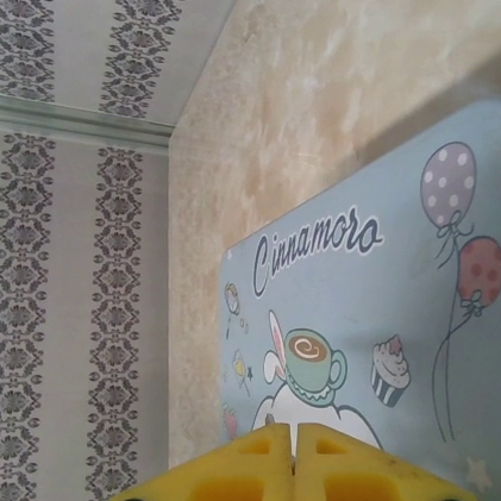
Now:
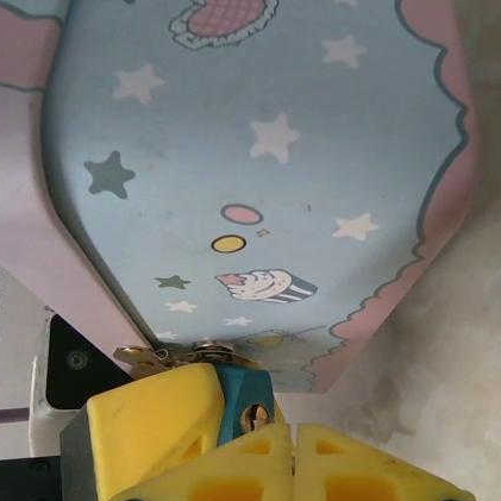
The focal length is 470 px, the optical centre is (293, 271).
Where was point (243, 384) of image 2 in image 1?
moved
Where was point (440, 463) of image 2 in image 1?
out of view
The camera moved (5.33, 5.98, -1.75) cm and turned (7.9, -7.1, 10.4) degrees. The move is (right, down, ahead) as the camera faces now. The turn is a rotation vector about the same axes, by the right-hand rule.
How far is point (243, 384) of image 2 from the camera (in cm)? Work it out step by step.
In image 1: it moved, so can't triangulate
Depth by eye ≈ 11.5 cm
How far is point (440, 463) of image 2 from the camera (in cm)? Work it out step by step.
In image 1: out of view, so can't triangulate
Depth by eye ≈ 17.5 cm
